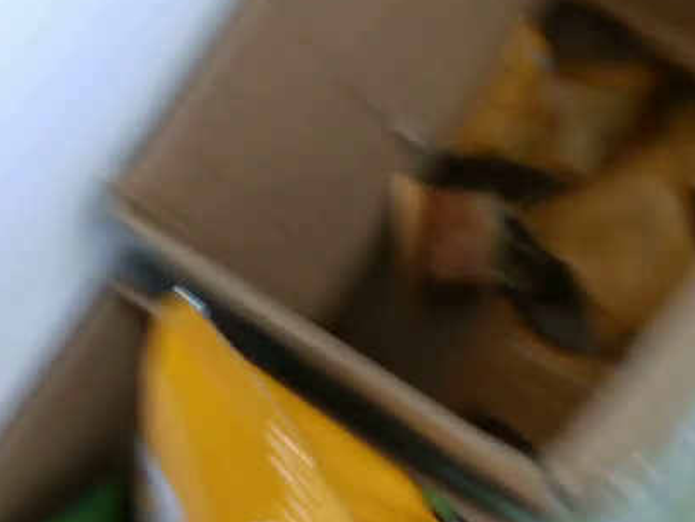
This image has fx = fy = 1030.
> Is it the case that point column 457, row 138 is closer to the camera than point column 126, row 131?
No
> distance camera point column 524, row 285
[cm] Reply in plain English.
The picture puts point column 524, row 285 at a depth of 47.1 cm.
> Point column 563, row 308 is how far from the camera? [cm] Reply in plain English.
The z-distance from the camera to point column 563, row 308 is 46.2 cm.
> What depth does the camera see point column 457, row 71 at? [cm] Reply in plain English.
Seen from the camera, point column 457, row 71 lies at a depth of 49.7 cm.
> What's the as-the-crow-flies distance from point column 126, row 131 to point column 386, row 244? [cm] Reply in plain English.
From point column 126, row 131 to point column 386, row 244 it is 16.9 cm.
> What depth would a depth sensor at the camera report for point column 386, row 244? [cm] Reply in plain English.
Point column 386, row 244 sits 50.8 cm from the camera.
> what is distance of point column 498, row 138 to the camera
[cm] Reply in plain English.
Point column 498, row 138 is at a depth of 50.5 cm.
